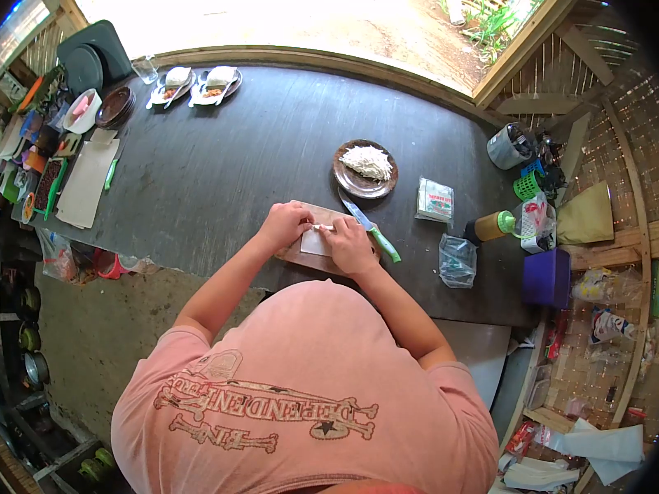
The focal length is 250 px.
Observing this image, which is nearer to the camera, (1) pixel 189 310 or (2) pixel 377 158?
(1) pixel 189 310

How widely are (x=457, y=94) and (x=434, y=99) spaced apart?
0.106m

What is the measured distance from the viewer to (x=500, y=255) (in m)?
0.745

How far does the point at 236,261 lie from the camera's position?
47.6 centimetres

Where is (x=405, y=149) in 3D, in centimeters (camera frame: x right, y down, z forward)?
(25.1, -31.6, 75.4)

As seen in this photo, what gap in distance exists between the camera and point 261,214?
66.6 centimetres

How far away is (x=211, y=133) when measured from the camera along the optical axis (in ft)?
2.246

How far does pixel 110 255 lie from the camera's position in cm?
119.7

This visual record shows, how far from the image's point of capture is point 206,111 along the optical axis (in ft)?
2.260

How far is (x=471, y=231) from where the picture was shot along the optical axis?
71.4 centimetres

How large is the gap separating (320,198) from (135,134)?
2.453 feet

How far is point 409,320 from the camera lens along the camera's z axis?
1.559ft

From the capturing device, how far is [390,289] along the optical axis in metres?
0.524

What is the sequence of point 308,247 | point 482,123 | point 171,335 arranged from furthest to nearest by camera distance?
point 482,123
point 308,247
point 171,335

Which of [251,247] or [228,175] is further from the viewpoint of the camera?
[228,175]

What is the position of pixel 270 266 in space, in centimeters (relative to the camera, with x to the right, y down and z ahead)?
(-15.7, 5.1, 65.4)

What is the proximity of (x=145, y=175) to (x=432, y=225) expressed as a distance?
36.40 inches

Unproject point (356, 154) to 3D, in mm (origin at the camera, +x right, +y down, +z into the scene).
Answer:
(79, -266, 696)

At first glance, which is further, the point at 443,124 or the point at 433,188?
the point at 443,124

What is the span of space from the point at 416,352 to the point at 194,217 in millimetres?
654

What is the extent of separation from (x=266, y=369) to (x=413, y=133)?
822mm

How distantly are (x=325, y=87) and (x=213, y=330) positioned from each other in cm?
81.9

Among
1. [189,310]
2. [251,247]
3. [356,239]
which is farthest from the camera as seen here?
[356,239]
